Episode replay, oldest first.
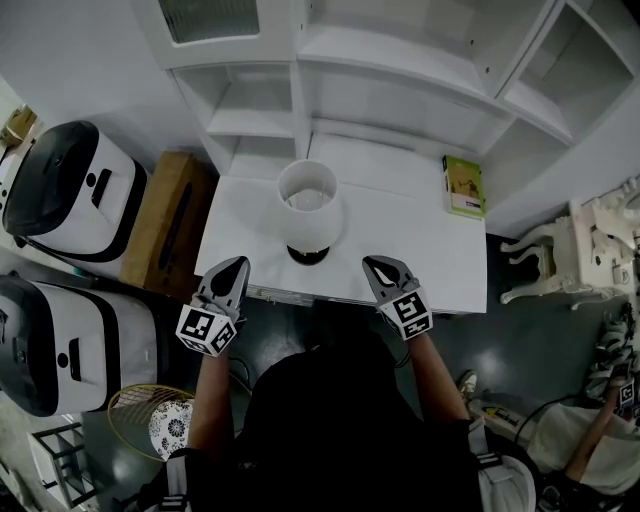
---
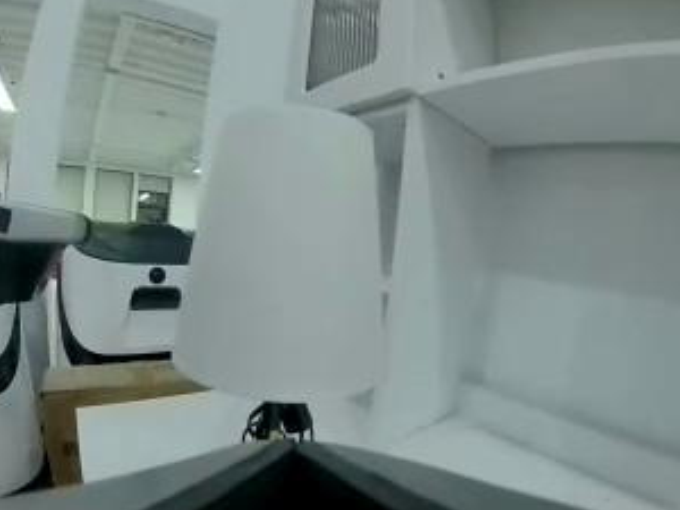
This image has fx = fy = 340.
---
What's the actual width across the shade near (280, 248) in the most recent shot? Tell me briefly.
About 11.8cm.
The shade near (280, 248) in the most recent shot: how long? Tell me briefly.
close to 17.4cm
